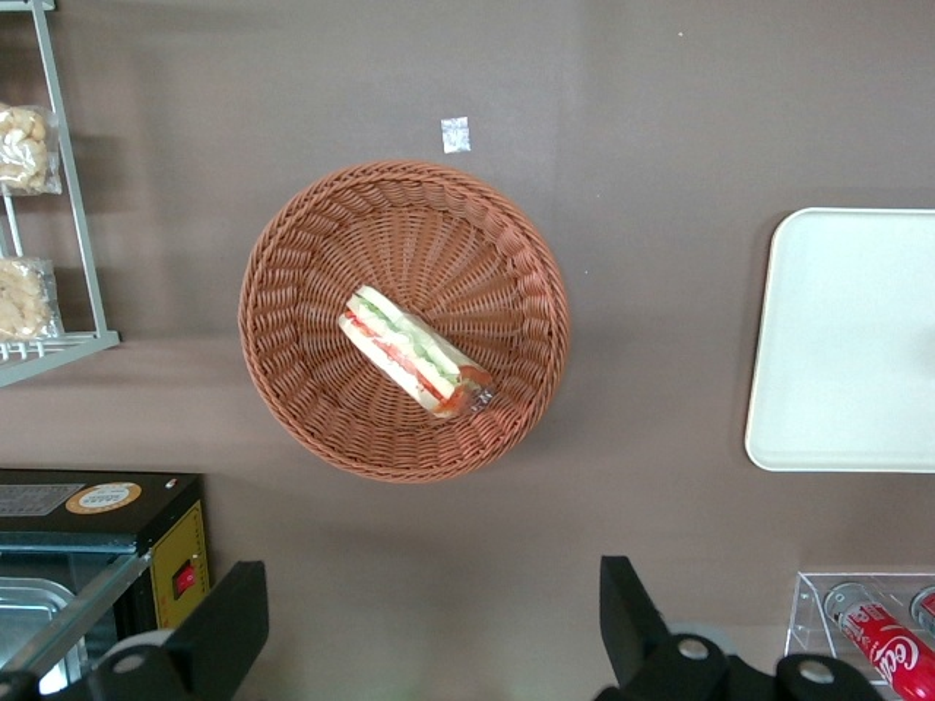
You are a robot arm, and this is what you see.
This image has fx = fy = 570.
Physically, between the round reddish-brown wicker basket at column 291, row 373 and the wrapped triangular sandwich, the wider object is the round reddish-brown wicker basket.
For it to be horizontally centred in the picture, the round reddish-brown wicker basket at column 291, row 373 would have to travel to the right.
Shifting the wrapped triangular sandwich at column 411, row 352 onto where the round reddish-brown wicker basket at column 291, row 373 is means going, along the camera's axes, 124 millimetres left, 19 millimetres down and 72 millimetres forward.
